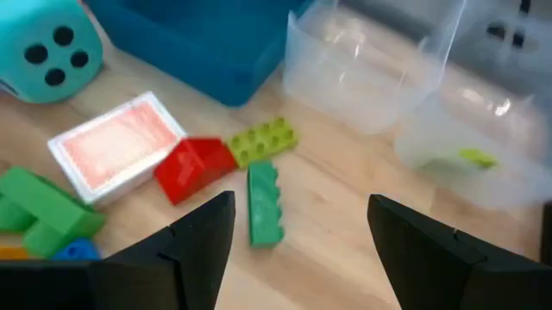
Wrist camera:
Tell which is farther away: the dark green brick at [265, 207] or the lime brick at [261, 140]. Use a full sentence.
When the dark green brick at [265, 207] and the lime brick at [261, 140] are compared by camera distance, the farther is the lime brick.

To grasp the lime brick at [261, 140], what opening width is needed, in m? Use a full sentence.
The real width of the lime brick at [261, 140] is roughly 0.034 meters.

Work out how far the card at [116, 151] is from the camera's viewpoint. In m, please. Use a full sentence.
From the viewpoint of this photo, the card at [116, 151] is 0.226 meters away.

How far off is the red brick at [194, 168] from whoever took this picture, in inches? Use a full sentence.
The range from the camera to the red brick at [194, 168] is 8.5 inches.

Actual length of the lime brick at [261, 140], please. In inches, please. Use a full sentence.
Along its longest axis, the lime brick at [261, 140] measures 2.4 inches.

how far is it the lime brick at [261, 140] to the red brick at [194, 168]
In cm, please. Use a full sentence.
The distance from the lime brick at [261, 140] to the red brick at [194, 168] is 7.2 centimeters.

